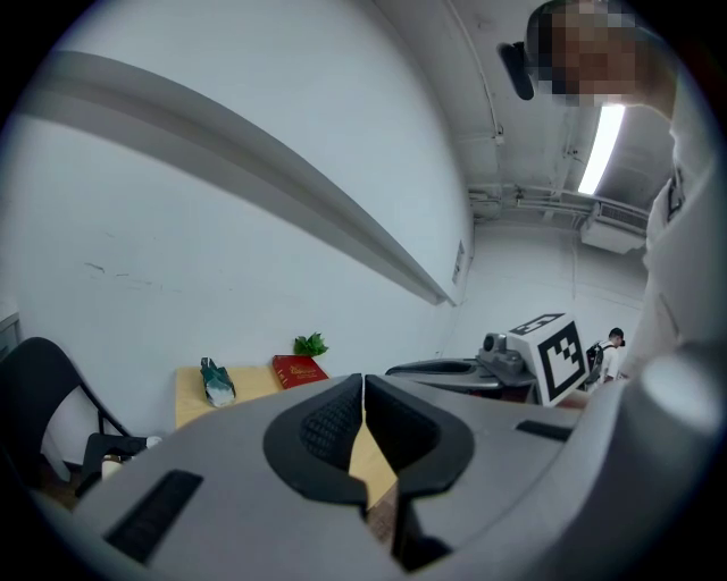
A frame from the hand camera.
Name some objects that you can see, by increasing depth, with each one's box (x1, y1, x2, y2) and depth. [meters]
1. red book: [271, 355, 328, 389]; 0.603 m
2. green potted plant: [293, 332, 328, 357]; 0.782 m

